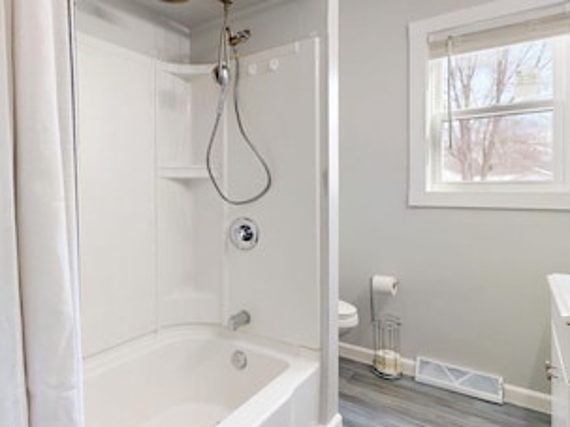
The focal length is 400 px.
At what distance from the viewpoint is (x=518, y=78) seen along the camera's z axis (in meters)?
2.55

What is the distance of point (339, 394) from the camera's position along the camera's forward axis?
2442mm

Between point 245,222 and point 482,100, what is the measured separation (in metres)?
1.51

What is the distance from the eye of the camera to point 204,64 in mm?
2108

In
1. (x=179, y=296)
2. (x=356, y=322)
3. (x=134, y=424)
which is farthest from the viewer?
(x=356, y=322)

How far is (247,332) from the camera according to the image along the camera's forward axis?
2094 mm

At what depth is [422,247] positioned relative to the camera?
271 cm

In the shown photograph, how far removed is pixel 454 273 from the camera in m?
2.66

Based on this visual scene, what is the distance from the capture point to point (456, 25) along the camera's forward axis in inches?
100

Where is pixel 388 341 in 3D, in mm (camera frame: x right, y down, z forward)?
(535, 765, 2802)

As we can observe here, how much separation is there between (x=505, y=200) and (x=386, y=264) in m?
0.69

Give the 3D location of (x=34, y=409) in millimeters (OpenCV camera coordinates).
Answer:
(-378, 299, 536)

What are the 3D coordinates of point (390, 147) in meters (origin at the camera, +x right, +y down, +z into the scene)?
(0.56, -0.41, 2.73)

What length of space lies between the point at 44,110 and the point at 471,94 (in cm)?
254

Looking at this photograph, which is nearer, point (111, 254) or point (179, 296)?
point (111, 254)

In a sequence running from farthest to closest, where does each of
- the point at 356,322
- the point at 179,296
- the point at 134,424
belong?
the point at 356,322 → the point at 179,296 → the point at 134,424

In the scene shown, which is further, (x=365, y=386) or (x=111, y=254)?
(x=365, y=386)

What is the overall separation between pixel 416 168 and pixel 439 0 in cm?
95

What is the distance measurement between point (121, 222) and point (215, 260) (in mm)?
575

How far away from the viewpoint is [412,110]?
8.67 ft

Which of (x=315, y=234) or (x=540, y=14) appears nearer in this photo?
(x=315, y=234)

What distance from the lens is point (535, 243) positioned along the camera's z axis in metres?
2.50

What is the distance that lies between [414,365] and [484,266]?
2.27 ft
